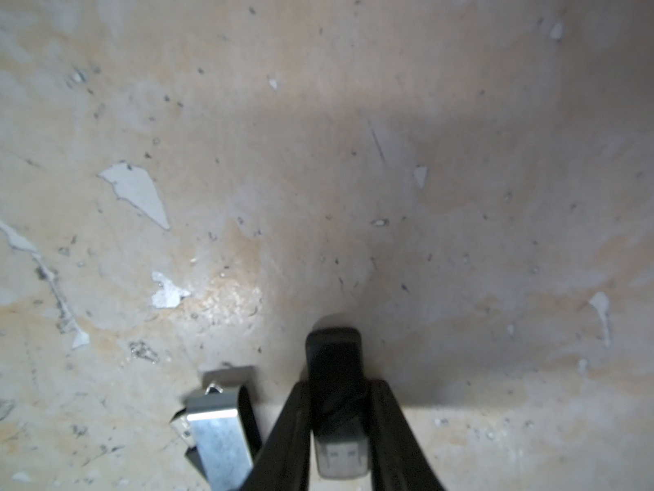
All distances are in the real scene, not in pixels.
What's the spatial distance between pixel [140, 222] and pixel [267, 138]? Say it as you would aloud.
Answer:
Forty-three millimetres.
Is it the case that pixel [140, 222] lies farther from the camera than pixel [100, 411]?
Answer:
No.
How far is pixel [124, 304] from where the picture was taken? Say it as you would aloud.
Answer:
Eighty-six millimetres.
How long would a straight line from pixel [614, 127] to pixel [124, 304] be? Say it as you would aloud.
Answer:
One hundred forty-six millimetres.
Distance from pixel [189, 183] to pixel [17, 133]? Say it as you would aloud.
Answer:
Forty-five millimetres.
Along the viewing direction, how far away is pixel [189, 183]? Say it as you would aloud.
Answer:
Seventy-five millimetres.
How far does the camera sit from pixel [614, 127]? Say it as you would aloud.
Answer:
Seventy-one millimetres.
